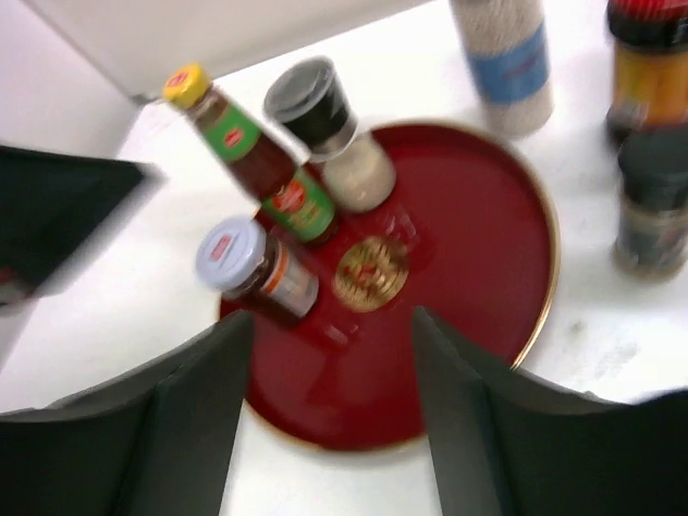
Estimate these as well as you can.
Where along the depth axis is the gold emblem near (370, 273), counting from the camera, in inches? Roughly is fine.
About 15in from the camera.
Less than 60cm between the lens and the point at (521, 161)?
Yes
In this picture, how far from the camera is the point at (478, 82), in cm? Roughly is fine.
Maybe 34cm.
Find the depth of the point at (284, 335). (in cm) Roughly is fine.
38cm.
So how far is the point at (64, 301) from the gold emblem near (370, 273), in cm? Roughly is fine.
Looks like 48cm.
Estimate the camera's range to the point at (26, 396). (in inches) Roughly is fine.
The point at (26, 396) sits about 21in away.
